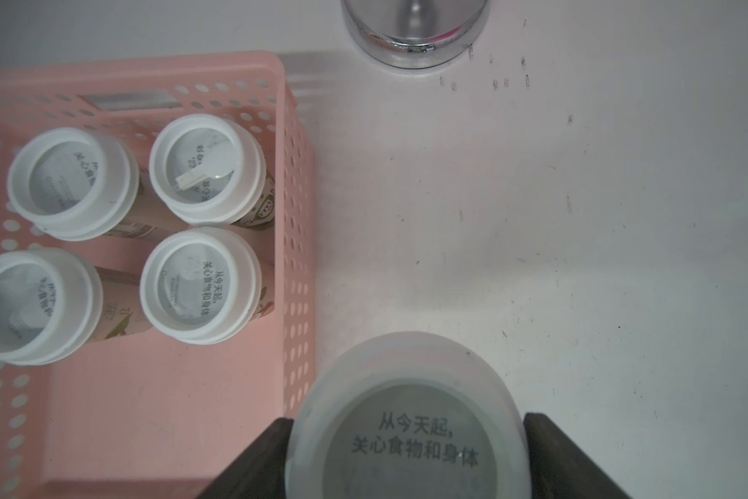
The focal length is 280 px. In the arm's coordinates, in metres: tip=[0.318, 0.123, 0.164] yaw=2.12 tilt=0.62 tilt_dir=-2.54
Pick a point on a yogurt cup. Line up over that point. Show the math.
Yogurt cup: at (77, 190)
Where the gripper would land: (404, 427)
Error right in the image ≈ -0.220 m
Error up in the image ≈ 0.109 m
Image right, in the arm's axes = (cos(yaw), sin(yaw)) = (cos(2.12), sin(2.12)) = (-0.522, 0.853)
Image up, in the arm's axes = (-sin(yaw), cos(yaw)) = (-0.853, -0.522)
Move = error right × image right + error up × image up = -0.220 × (-0.522, 0.853) + 0.109 × (-0.853, -0.522) = (0.022, -0.245) m
Target = tip + move = (0.318, 0.123) + (0.022, -0.245) = (0.340, -0.122) m
Distance to move = √(0.022² + (-0.245)²) = 0.246 m
Lined up to begin with (within 0.02 m)? 0.246 ≥ 0.02, so no
